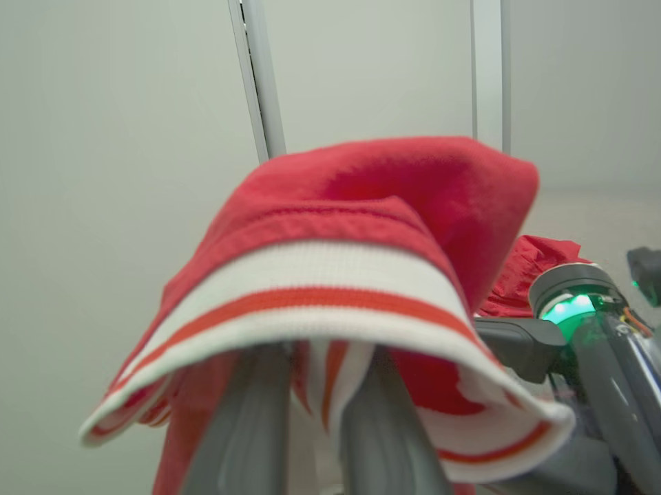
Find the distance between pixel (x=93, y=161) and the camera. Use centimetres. Close to 45.5cm.
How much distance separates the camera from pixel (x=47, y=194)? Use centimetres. I'd say 42.1cm.
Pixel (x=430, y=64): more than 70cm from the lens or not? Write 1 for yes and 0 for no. 1
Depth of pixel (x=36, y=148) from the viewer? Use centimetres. 40.5cm or so.
